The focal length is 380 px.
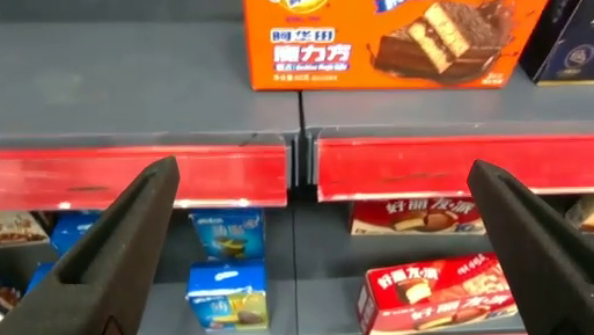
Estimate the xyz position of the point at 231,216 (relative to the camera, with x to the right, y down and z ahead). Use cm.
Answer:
(-8.9, 6.6, 50.9)

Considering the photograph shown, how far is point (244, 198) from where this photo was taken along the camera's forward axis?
9.98 inches

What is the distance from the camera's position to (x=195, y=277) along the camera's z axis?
46.7 cm

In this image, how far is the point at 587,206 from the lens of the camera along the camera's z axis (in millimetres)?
591

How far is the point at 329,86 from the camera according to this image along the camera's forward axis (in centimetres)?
26.0

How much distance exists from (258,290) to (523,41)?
14.53 inches

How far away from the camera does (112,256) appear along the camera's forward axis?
0.081 m

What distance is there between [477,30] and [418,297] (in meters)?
0.341

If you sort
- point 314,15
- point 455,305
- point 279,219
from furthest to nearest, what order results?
point 279,219 → point 455,305 → point 314,15

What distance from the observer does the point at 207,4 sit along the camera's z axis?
344 millimetres

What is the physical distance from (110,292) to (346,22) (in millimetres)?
200

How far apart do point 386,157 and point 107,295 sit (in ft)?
0.629

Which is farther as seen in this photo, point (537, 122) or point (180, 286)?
point (180, 286)

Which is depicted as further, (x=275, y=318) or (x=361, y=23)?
(x=275, y=318)

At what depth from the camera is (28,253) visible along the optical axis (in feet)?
1.952

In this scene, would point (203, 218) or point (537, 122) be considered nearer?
point (537, 122)

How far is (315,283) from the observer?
579 millimetres

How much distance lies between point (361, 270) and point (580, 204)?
0.375 meters

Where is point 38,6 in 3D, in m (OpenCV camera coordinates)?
(-0.232, -0.145, 0.344)

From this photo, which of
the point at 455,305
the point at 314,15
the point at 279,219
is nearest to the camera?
the point at 314,15

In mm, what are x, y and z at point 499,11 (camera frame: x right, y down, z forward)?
(119, -92, 223)

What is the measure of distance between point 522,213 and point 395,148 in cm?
14.2

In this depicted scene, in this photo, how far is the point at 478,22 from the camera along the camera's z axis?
0.749ft
